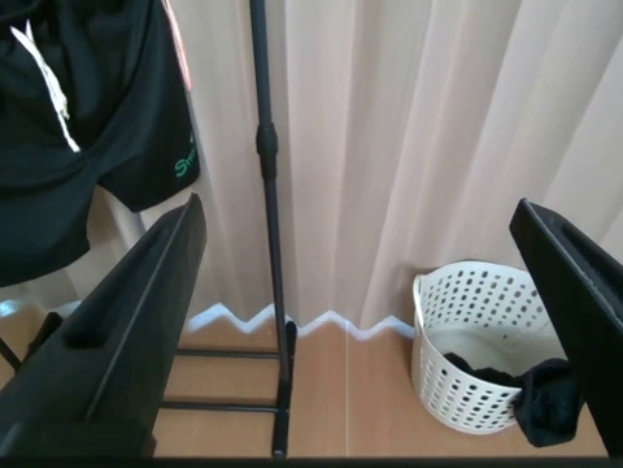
[INFO] point (268, 209) distance from viewpoint (centimeters): 73.7
[INFO] point (399, 248) distance to camera (centimeters): 112.3
[INFO] nearer item, point (8, 155) vs point (234, 280): point (8, 155)
[INFO] camera-to-point (352, 346) distance (centimeters): 135.1
[INFO] point-to-point distance point (565, 447)–point (8, 155) (centimeters): 145.4
[INFO] depth reading for point (565, 447) (centimeters): 112.5
[INFO] point (517, 337) observed depth (centimeters): 125.5
